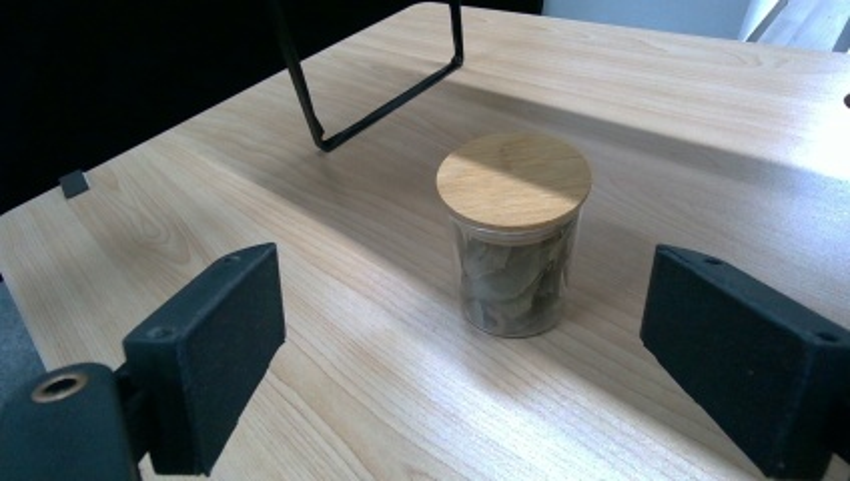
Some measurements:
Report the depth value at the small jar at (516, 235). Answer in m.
The depth of the small jar at (516, 235) is 0.177 m.
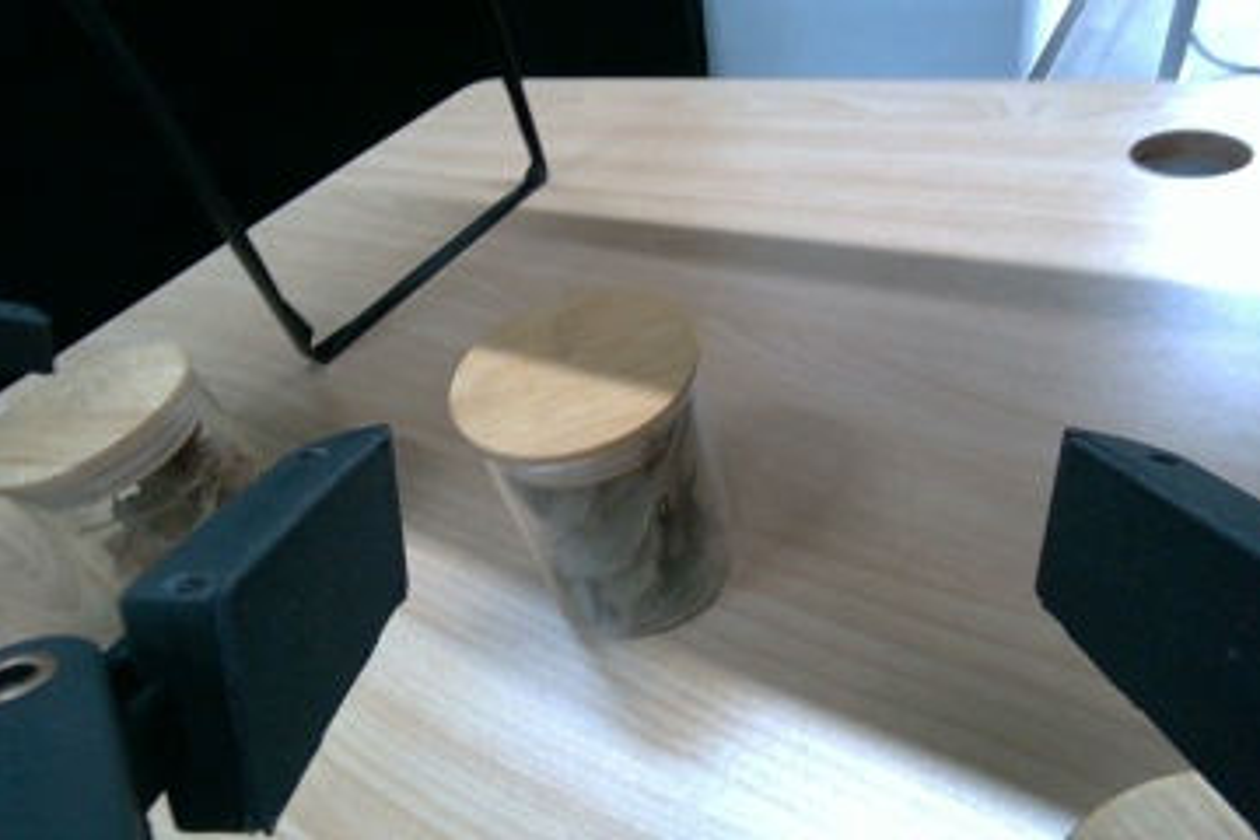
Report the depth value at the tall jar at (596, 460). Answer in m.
The depth of the tall jar at (596, 460) is 0.181 m.
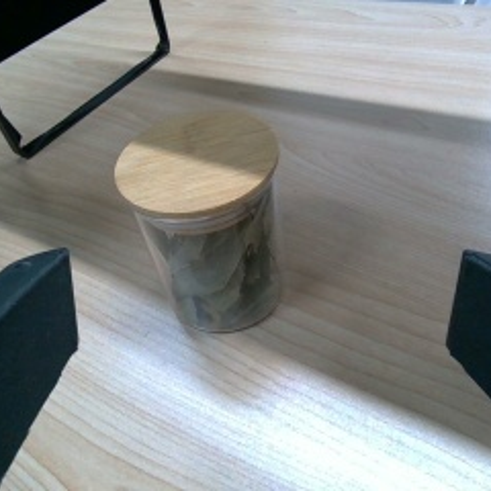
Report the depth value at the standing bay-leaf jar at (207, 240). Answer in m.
The depth of the standing bay-leaf jar at (207, 240) is 0.175 m.
